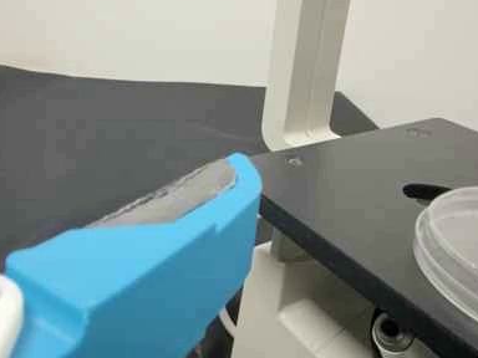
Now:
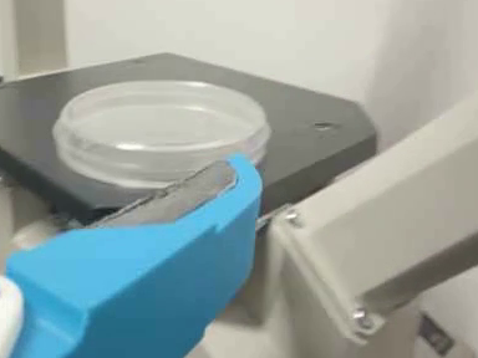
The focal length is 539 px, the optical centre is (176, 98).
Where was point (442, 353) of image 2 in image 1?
out of view
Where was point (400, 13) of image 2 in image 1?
out of view
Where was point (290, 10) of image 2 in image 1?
out of view
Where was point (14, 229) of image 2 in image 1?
[280, 305]
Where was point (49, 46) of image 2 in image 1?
[317, 106]
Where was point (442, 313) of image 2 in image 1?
out of view
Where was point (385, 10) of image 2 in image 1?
out of view
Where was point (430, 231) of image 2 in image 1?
out of view
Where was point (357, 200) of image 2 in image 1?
out of view
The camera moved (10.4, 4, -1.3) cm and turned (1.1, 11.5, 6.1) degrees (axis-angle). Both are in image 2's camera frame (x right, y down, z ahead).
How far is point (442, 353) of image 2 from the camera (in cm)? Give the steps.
Match in image 1: out of view, so can't triangulate
Estimated depth ≈ 23.7 cm
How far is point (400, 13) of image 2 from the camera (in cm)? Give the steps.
Match in image 1: out of view, so can't triangulate
Estimated depth ≈ 38.5 cm
